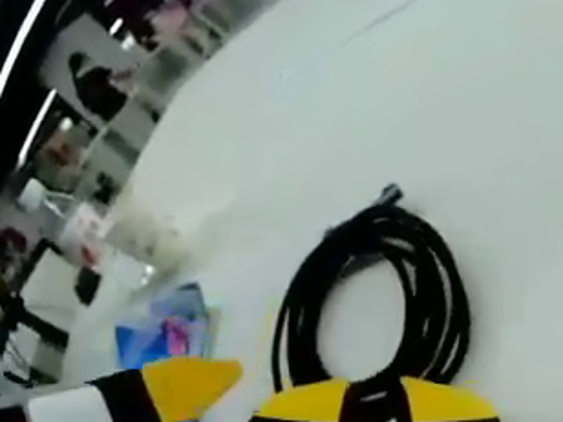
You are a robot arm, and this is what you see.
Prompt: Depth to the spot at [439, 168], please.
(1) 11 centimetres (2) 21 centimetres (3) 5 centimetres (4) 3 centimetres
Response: (2) 21 centimetres

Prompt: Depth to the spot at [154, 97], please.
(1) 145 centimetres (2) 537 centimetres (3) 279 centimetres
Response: (3) 279 centimetres

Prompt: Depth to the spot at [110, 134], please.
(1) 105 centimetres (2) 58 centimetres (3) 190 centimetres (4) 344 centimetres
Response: (4) 344 centimetres

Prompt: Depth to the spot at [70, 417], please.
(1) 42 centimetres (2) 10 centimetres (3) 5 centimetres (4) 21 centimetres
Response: (2) 10 centimetres

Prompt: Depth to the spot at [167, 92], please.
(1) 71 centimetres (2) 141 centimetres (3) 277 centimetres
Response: (3) 277 centimetres

